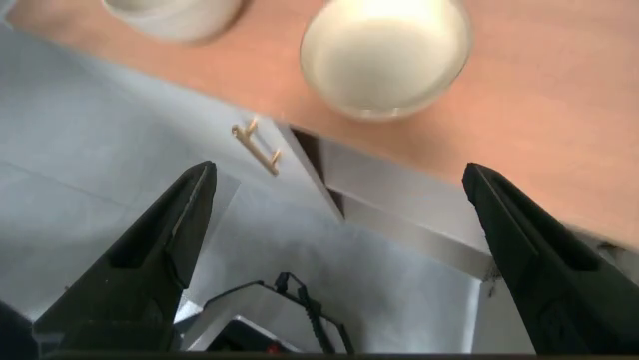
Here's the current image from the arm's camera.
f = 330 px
Input: hey which is further back, the spot at (224, 176) or the spot at (509, 137)
Output: spot at (224, 176)
Input: Compute the depth of the spot at (250, 314) in camera coordinates. In millimetres, please. Digits only.
Output: 827
Input: What depth does the camera see the spot at (531, 15) at? In millimetres, please. Digits only.
Output: 291
Input: Which is the far one, the spot at (280, 254) or the spot at (17, 61)?
Output: spot at (280, 254)
